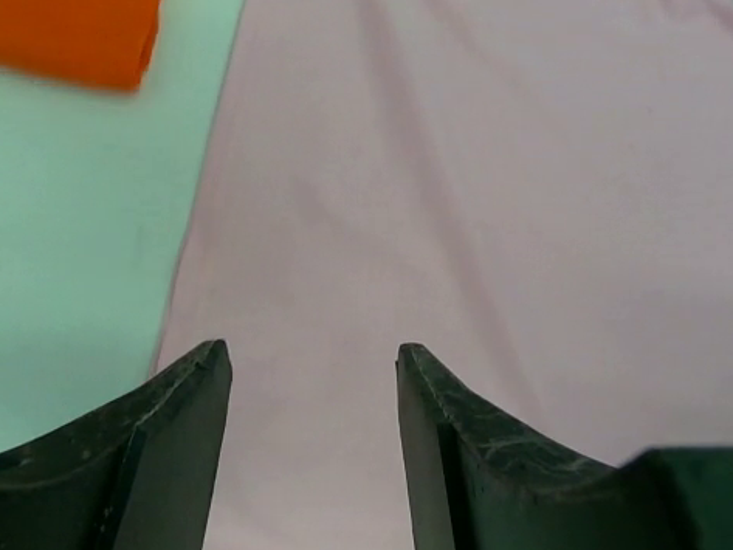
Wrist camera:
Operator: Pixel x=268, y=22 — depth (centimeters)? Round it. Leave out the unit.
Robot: 38
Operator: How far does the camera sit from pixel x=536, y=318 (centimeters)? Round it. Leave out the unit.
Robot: 40
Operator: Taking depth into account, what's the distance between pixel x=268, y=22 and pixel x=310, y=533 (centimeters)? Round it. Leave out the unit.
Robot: 31
